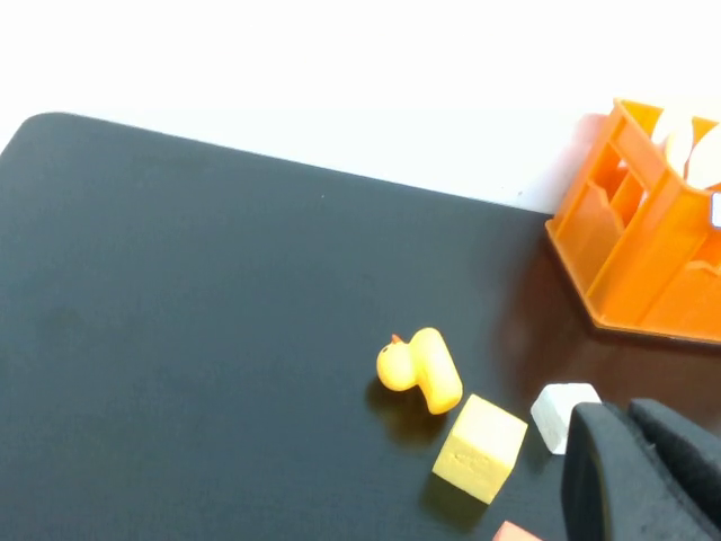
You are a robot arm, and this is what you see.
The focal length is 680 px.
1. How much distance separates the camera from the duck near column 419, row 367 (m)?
0.412 meters
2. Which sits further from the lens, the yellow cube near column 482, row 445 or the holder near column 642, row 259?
The holder
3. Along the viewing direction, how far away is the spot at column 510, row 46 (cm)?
56.0 centimeters
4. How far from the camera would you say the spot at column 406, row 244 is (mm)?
564 millimeters
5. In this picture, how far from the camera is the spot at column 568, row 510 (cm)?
11.3 centimeters
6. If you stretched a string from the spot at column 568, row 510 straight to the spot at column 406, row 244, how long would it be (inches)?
18.0 inches
